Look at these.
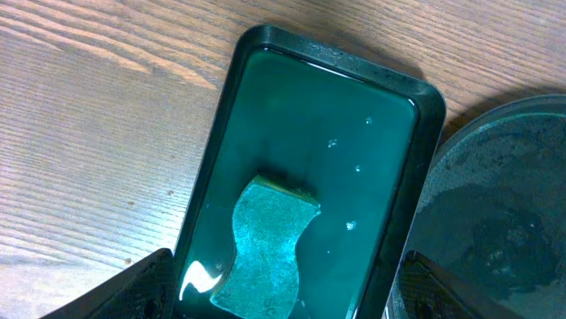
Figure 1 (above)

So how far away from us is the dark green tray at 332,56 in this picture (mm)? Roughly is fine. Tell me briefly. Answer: Close to 262 mm.
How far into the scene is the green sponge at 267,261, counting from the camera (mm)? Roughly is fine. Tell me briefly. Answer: Somewhere near 254 mm.
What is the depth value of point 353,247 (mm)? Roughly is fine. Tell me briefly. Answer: Close to 289 mm.
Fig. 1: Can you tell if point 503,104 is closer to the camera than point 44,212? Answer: No.
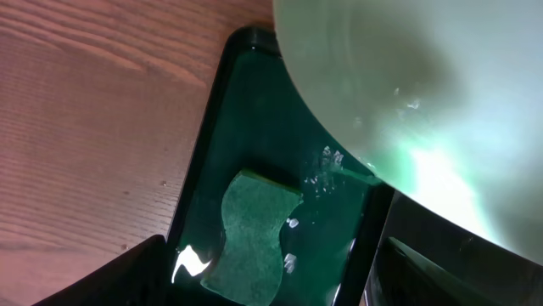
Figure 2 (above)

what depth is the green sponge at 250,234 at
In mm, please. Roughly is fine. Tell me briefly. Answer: Somewhere near 254 mm.
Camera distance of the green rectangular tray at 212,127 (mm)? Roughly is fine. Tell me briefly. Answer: Roughly 271 mm from the viewpoint.
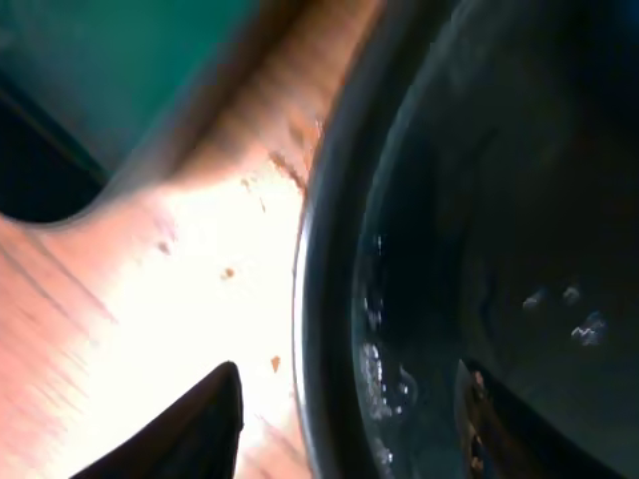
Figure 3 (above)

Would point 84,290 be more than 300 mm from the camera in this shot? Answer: No.
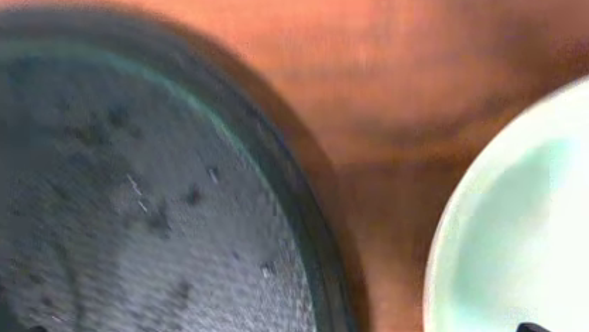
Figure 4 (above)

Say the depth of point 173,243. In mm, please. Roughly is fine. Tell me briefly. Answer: Close to 207 mm.
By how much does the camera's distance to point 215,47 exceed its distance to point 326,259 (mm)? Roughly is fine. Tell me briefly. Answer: Around 44 mm, I think.
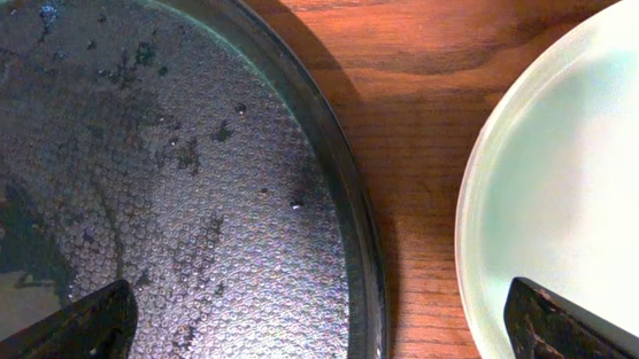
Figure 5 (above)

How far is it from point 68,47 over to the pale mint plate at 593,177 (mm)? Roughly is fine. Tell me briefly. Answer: That's roughly 257 mm.
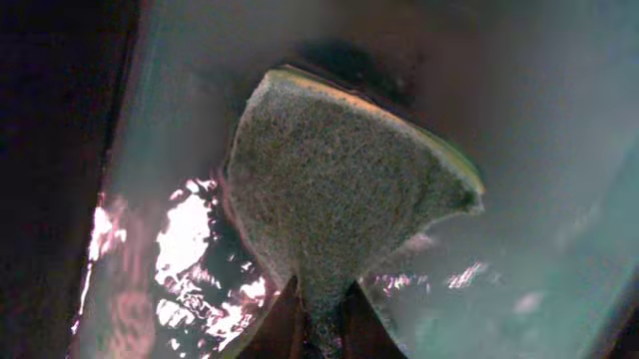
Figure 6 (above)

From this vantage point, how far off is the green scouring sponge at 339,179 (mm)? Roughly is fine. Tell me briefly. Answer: That's 81 mm.
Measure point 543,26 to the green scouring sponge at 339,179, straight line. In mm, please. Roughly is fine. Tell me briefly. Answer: approx 73 mm
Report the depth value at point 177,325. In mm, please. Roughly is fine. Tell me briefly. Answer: Roughly 107 mm from the viewpoint.
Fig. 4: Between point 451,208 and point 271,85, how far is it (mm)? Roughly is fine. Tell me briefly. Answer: 108 mm or so.
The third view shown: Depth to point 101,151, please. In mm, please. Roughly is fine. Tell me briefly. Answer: 149 mm from the camera.
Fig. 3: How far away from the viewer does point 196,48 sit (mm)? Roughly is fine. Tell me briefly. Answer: About 137 mm.
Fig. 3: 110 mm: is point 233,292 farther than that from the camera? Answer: Yes.
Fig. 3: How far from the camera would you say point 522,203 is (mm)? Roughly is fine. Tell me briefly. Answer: Its depth is about 125 mm.
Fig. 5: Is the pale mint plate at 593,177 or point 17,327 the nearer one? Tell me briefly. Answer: That's the pale mint plate at 593,177.
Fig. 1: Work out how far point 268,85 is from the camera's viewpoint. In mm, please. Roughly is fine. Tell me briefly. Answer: Point 268,85 sits about 275 mm away.
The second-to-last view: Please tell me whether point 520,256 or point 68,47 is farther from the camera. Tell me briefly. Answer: Point 68,47, it's more distant.
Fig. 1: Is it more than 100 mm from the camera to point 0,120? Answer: Yes.
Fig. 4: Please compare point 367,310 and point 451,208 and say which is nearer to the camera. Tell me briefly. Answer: The nearer one is point 451,208.
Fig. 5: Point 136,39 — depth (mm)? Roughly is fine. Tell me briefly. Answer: Looks like 188 mm.
